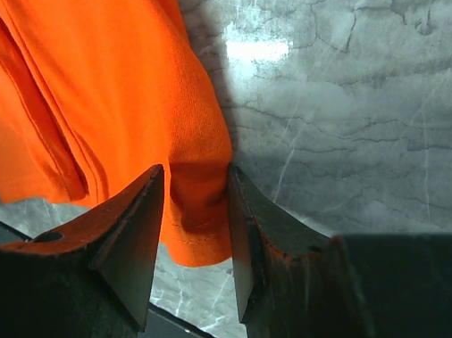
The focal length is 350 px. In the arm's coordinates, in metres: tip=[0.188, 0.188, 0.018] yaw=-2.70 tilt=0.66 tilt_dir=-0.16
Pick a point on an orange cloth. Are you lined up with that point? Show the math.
Orange cloth: at (52, 31)
Spot straight below the gripper: (194, 173)
Error right in the image ≈ -0.081 m
Error up in the image ≈ 0.049 m
Image right, in the arm's axes = (cos(yaw), sin(yaw)) = (cos(-2.70), sin(-2.70)) = (-0.904, -0.427)
Image up, in the arm's axes = (-sin(yaw), cos(yaw)) = (0.427, -0.904)
Move = error right * image right + error up * image up = -0.081 * (-0.904, -0.427) + 0.049 * (0.427, -0.904) = (0.094, -0.010) m
Target = tip + move = (0.188, 0.188) + (0.094, -0.010) = (0.282, 0.178) m
Length of the move = sqrt(0.094^2 + (-0.010)^2) = 0.095 m
Lined up (within 0.02 m)? 0.095 >= 0.02, so no
